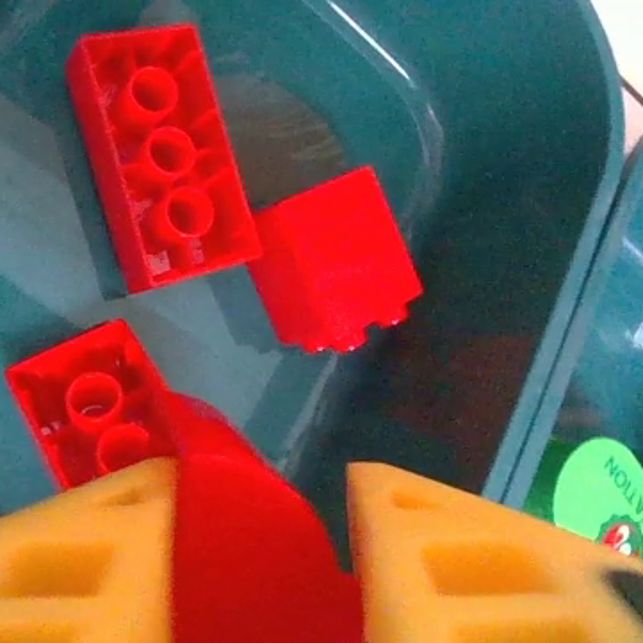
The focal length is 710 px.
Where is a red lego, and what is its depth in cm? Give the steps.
Pixel: (159, 148)
Edges: (125, 32), (195, 275)
Apparent span = √((195 − 125)² + (275 − 32)²) = 253 px
True span ≈ 6.3 cm
Depth = focal length × true span / apparent span = 710 × 6.3 / 253 = 17.7 cm
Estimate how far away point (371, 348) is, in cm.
21.4
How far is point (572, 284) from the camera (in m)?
0.172
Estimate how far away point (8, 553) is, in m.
0.070
